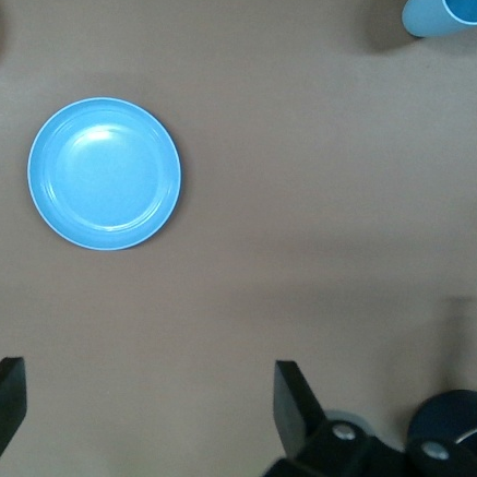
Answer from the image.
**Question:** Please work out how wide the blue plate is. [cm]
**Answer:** Looks like 20.2 centimetres.

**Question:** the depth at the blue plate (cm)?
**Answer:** Maybe 56.6 centimetres.

